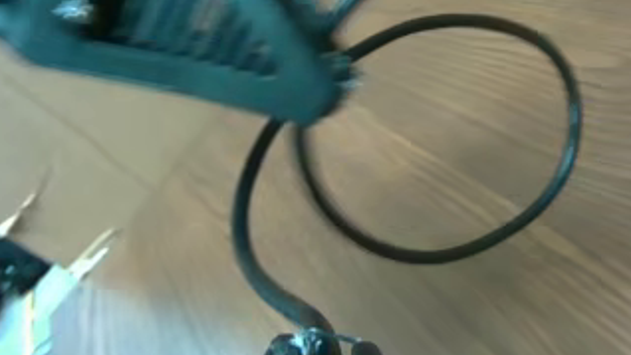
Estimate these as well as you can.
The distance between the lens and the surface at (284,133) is 68.2 centimeters.
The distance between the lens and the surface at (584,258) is 35.4 centimeters.
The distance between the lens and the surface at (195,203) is 73.7 centimeters.
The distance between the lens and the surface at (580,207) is 37.4 centimeters.
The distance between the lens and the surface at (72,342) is 75.2 centimeters.
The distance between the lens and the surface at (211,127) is 83.6 centimeters.
